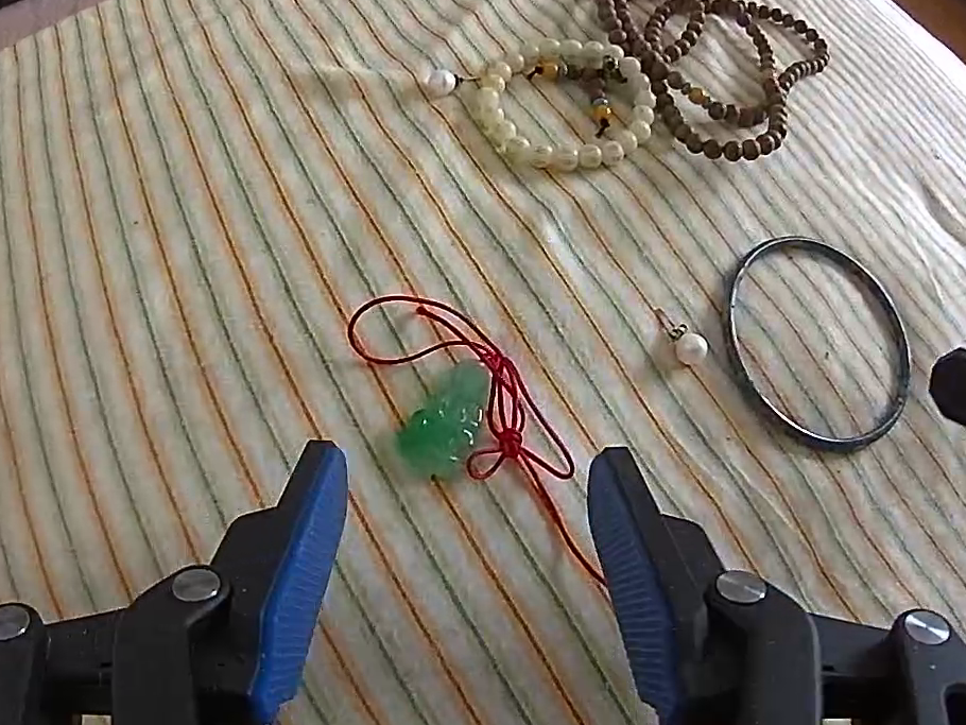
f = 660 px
Getting the green jade pendant to the pearl earring means moving it which way on screen, right or left?
Answer: Right
Is the 1.1 inches opening of the gripper too small for the green jade pendant?
Answer: No
